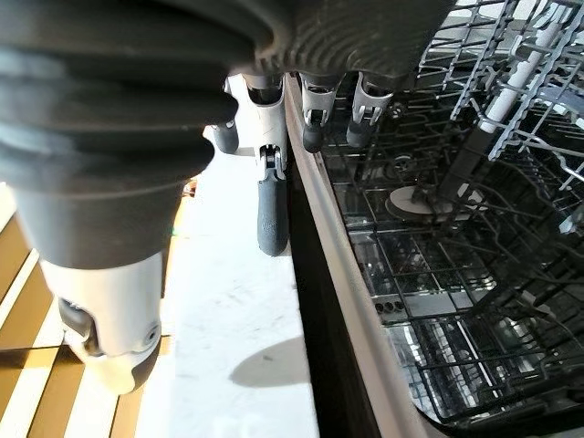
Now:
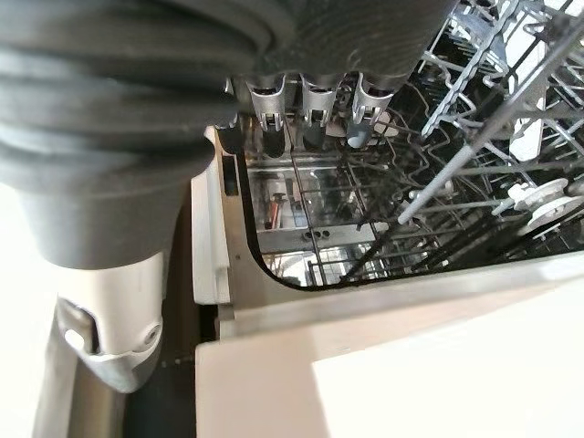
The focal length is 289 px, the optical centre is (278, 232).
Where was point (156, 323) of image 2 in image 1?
on the gripper
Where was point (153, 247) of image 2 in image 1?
on the gripper
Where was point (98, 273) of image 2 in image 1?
on the gripper
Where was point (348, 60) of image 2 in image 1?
on the gripper
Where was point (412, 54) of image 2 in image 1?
on the gripper
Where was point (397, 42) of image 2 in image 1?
on the gripper
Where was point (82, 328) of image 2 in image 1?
on the gripper
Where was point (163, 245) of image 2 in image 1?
on the gripper
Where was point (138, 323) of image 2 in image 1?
on the gripper
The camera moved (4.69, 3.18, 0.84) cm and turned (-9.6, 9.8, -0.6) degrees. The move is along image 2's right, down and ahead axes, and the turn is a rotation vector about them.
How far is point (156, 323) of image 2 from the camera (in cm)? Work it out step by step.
In image 1: it moves with the camera, so can't triangulate
Estimated depth ≈ 7.8 cm
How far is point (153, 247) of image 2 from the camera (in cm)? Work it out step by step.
In image 1: it moves with the camera, so can't triangulate
Estimated depth ≈ 6.6 cm
